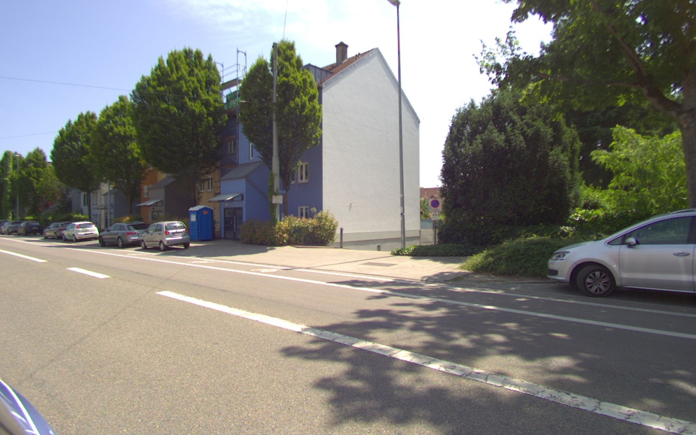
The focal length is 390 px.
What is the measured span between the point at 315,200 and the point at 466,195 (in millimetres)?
10222

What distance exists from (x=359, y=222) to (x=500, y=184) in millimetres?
12601

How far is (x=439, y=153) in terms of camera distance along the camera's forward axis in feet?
52.9

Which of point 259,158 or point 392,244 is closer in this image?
point 259,158

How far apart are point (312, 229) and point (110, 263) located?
1090cm

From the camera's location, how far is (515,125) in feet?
49.2

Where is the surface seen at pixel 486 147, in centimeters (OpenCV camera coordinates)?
(514, -253, 1482)

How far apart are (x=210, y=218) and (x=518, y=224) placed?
18348 mm

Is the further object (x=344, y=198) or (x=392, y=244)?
(x=392, y=244)

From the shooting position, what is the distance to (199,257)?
17.7m

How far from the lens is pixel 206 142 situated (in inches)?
1131

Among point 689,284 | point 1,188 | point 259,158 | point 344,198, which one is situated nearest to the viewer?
point 689,284

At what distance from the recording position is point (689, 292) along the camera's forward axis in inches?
279

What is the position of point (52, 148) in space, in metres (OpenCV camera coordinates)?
(-31.29, -7.13, 40.46)

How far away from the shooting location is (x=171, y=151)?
86.0 feet

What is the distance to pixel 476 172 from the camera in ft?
50.6

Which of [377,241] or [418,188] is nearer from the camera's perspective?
[377,241]

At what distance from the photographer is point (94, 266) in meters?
12.4

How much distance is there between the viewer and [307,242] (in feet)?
73.2

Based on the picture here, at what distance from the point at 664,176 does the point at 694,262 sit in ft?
23.5

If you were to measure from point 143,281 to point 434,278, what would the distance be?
7138 mm

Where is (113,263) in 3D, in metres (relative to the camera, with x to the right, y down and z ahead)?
(-8.28, 1.56, 13.62)

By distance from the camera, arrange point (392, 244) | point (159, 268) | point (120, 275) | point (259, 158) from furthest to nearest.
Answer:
point (392, 244)
point (259, 158)
point (159, 268)
point (120, 275)
